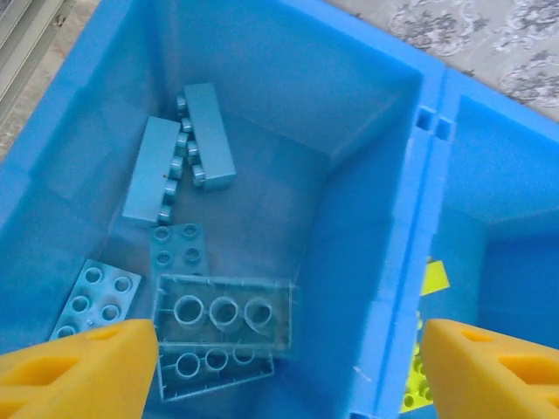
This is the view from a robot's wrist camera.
Kindly provide the distance between the spot at 462,269 and the spot at 336,208. Give it in cm. Round it. Tell me briefly.
Taking depth into account, the spot at 462,269 and the spot at 336,208 are 14 cm apart.

does the spot at 224,265 exceed 40 cm in distance from the camera
Nope.

The spot at 327,98 is how far from the camera? Give it in cm. Round it. Tell me briefly.
The spot at 327,98 sits 20 cm from the camera.

What's the camera depth reading for the spot at 256,147? Give it in cm. Round it. Tell me briefly.
In camera coordinates, the spot at 256,147 has a depth of 25 cm.

